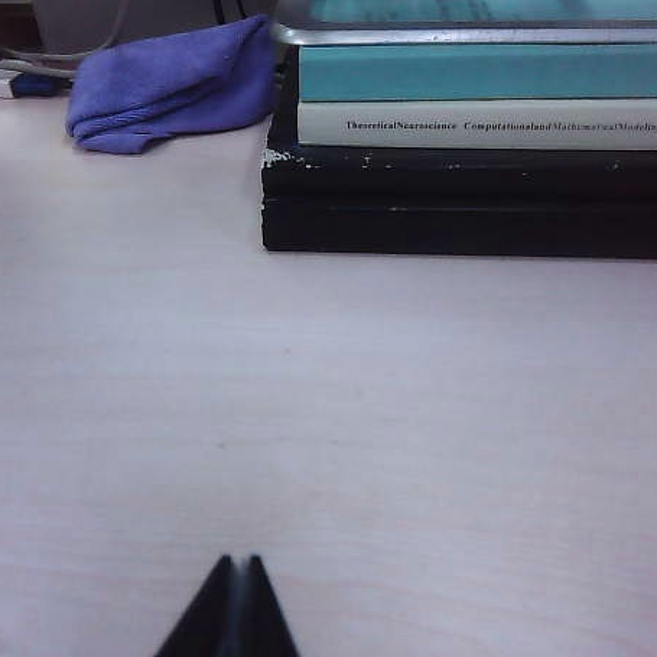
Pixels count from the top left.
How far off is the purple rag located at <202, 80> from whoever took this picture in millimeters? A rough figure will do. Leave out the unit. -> 486
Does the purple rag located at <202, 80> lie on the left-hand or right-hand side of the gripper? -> left
